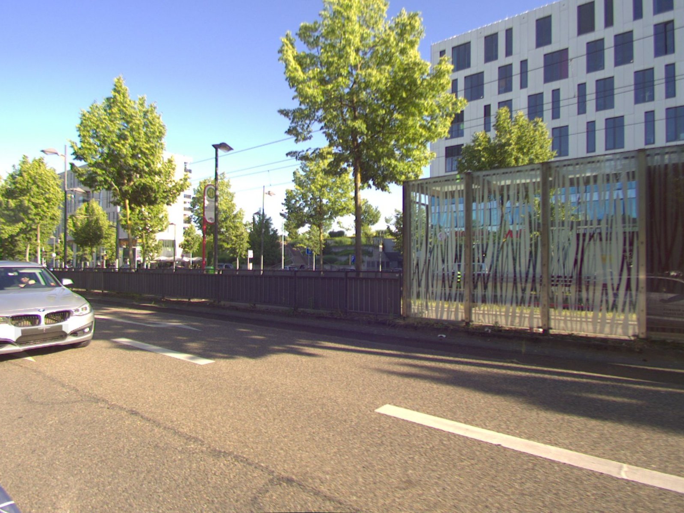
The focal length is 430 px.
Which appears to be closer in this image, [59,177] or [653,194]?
[653,194]

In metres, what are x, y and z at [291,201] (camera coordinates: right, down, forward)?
(-3.09, -3.20, 25.65)

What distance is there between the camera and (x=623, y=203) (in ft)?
20.8

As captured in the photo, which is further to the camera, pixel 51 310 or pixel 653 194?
pixel 51 310

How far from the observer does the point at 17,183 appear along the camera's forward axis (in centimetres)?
2002

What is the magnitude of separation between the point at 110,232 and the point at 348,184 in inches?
1185

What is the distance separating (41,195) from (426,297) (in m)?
20.9

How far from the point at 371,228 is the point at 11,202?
52.9 meters

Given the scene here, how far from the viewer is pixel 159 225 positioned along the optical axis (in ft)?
120

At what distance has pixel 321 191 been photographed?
2305 centimetres

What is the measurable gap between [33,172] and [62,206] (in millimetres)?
2254

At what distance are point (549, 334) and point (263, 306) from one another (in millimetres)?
6600

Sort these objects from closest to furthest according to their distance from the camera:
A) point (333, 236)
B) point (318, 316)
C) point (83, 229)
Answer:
point (318, 316), point (83, 229), point (333, 236)

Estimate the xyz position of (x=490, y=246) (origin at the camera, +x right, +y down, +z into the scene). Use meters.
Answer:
(2.49, -0.16, 7.45)

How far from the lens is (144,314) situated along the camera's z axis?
445 inches

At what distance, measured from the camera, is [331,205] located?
23.6m

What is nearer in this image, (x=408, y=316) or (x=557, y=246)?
(x=557, y=246)

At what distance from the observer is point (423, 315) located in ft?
28.5

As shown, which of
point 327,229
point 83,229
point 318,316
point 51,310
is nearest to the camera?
point 51,310

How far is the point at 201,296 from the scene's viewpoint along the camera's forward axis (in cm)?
1203

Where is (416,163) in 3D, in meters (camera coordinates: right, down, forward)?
(1.64, -2.01, 9.61)

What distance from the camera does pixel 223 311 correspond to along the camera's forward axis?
10.8 metres

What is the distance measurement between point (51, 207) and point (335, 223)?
592 inches
